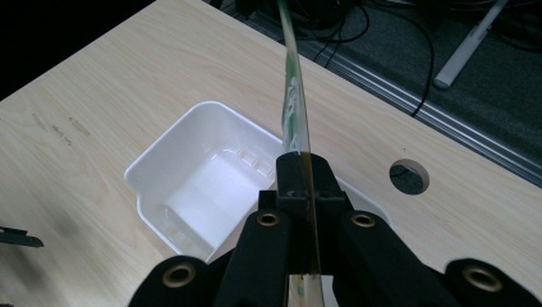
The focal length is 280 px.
the point at (x=385, y=73) vs the point at (x=321, y=95) nearer:
point at (x=321, y=95)
the point at (x=41, y=141) vs the point at (x=430, y=70) nearer:
point at (x=41, y=141)
the point at (x=514, y=41) vs the point at (x=138, y=178) nearer:
point at (x=138, y=178)
range to the point at (x=191, y=59) (centimeters):
46.1
true distance the point at (x=385, y=73) to the point at (x=321, y=95) (centimeters):
102.6
